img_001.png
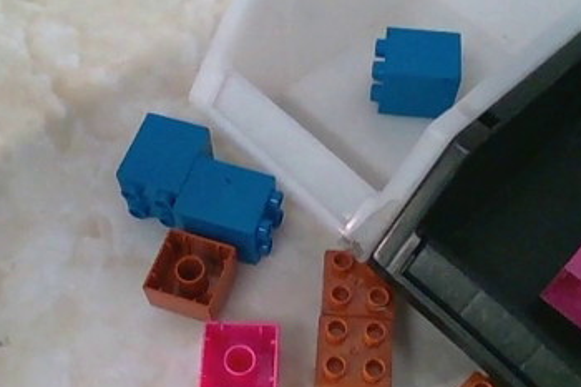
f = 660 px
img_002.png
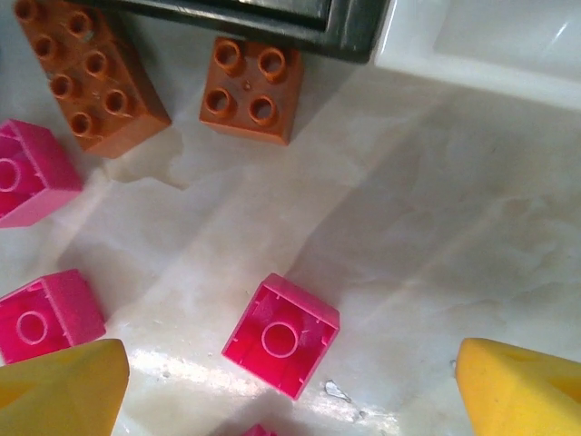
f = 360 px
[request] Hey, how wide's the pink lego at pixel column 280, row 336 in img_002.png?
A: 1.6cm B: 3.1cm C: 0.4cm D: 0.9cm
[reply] B: 3.1cm
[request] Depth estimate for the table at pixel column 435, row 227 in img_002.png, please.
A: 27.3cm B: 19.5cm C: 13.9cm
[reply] C: 13.9cm
